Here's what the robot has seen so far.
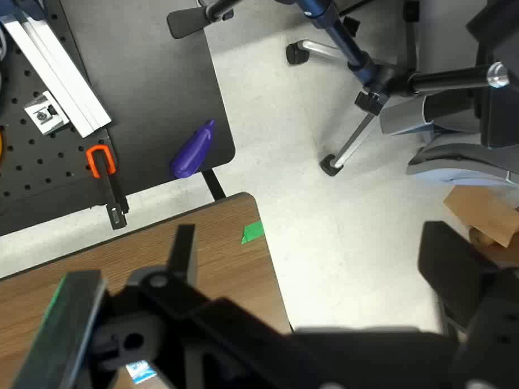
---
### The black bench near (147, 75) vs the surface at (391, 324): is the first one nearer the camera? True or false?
true

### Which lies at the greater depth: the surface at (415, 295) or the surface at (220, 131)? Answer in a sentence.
Of the surface at (415, 295) and the surface at (220, 131), the one sitting further away is the surface at (415, 295).

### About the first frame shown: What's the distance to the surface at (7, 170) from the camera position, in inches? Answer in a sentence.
Seen from the camera, the surface at (7, 170) lies at a depth of 19.6 inches.

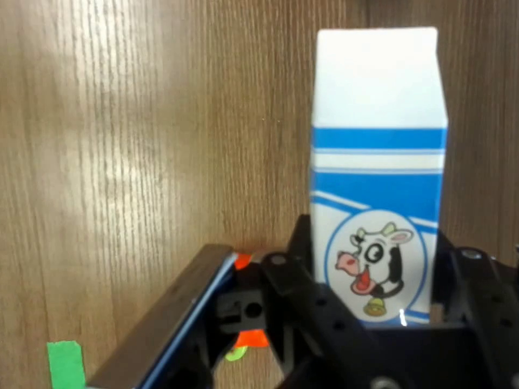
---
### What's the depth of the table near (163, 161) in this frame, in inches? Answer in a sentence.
The table near (163, 161) appears at a camera distance of 11.1 inches.

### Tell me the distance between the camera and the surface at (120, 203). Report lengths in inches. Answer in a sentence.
The depth of the surface at (120, 203) is 11.2 inches.

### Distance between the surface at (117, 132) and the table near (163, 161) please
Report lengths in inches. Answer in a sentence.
The actual distance between the surface at (117, 132) and the table near (163, 161) is close to 1.4 inches.

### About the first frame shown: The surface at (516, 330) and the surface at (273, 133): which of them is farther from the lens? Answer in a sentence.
For the surface at (516, 330) versus the surface at (273, 133), the deeper object is the surface at (273, 133).

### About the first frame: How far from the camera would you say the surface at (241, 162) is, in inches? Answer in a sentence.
Relative to the camera, the surface at (241, 162) sits at a depth of 50.8 inches.

